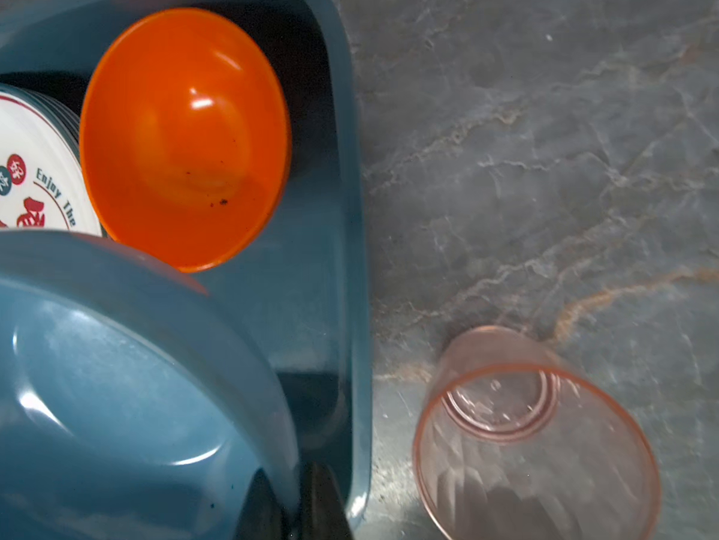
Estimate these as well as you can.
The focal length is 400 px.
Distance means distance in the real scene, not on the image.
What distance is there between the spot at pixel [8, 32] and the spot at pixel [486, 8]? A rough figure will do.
Roughly 24 centimeters.
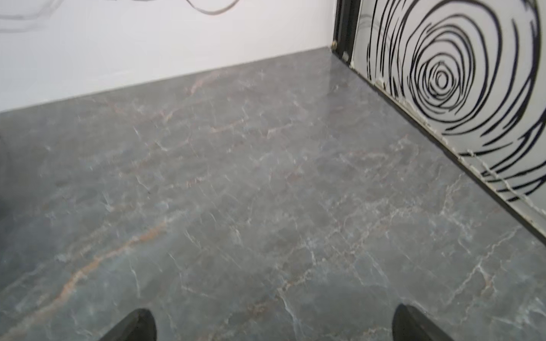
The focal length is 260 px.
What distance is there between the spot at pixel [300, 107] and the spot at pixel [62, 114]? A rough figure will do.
Roughly 32 centimeters.
